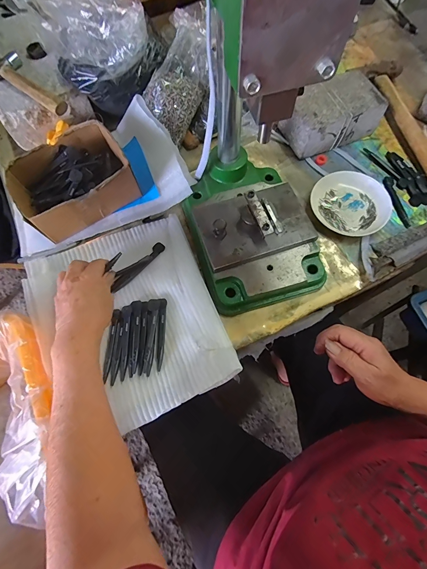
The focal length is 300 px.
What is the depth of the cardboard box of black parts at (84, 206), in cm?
46.1
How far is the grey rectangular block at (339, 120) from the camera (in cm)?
51.0
